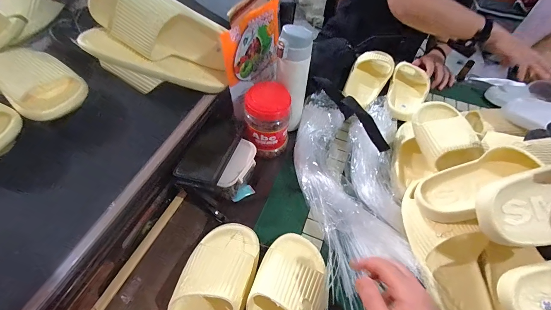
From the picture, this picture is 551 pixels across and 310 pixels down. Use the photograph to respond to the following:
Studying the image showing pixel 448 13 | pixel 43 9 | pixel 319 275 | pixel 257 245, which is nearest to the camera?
pixel 319 275

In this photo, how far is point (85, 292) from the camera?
37.9 cm

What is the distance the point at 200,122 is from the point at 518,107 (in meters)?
0.667

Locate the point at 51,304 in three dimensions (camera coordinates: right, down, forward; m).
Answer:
(-0.266, 0.178, 0.331)

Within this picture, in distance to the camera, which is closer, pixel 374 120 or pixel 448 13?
pixel 374 120

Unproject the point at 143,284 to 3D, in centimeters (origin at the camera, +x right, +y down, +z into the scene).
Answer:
(-20.5, 20.2, 43.3)

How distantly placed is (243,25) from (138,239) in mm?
412

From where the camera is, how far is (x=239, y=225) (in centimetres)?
47.5

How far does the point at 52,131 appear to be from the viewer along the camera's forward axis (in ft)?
1.575

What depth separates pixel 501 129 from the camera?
0.614 metres

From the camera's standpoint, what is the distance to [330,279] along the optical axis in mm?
424

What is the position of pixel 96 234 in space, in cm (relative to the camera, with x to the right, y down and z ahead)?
(-24.0, 10.7, 37.4)

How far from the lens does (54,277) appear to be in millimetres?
332

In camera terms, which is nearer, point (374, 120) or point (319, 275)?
point (319, 275)

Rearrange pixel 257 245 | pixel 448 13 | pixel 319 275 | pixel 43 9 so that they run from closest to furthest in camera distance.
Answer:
pixel 319 275 → pixel 257 245 → pixel 43 9 → pixel 448 13

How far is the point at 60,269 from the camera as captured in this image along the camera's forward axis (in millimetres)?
337

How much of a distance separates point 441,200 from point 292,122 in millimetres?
322

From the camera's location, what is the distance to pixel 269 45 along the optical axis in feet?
1.931

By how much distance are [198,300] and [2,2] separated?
2.222 ft

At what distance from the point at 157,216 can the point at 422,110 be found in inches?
21.55

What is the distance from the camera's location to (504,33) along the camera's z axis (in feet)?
2.306

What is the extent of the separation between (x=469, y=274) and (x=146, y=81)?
2.056ft

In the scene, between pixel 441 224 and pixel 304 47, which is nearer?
pixel 441 224
